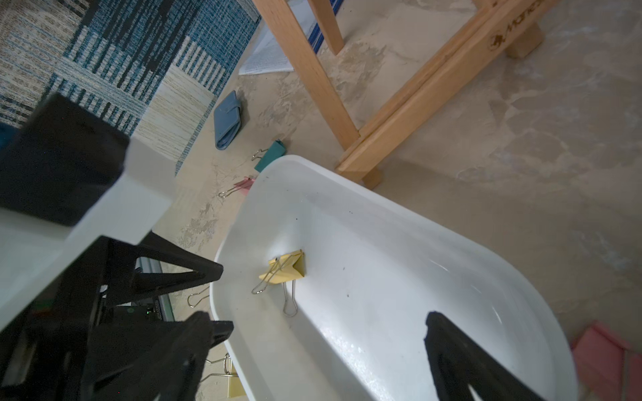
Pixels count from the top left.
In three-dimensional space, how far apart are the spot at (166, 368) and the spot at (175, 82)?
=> approximately 64.9 centimeters
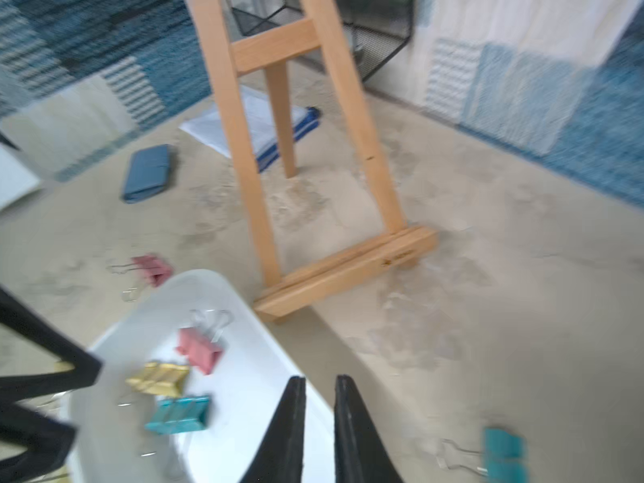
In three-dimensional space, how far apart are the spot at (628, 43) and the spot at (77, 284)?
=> approximately 70.6 centimeters
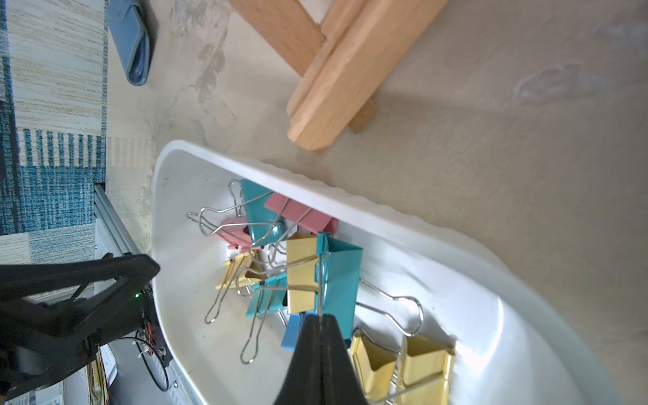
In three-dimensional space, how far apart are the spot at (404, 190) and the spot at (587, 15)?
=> approximately 9.2 centimeters
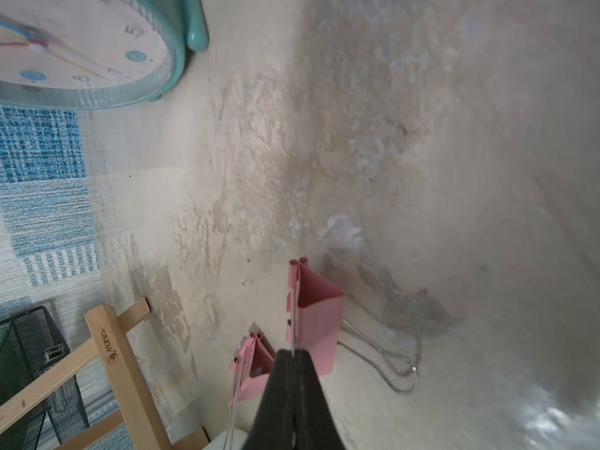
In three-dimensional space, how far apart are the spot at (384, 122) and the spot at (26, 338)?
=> approximately 71.3 centimeters
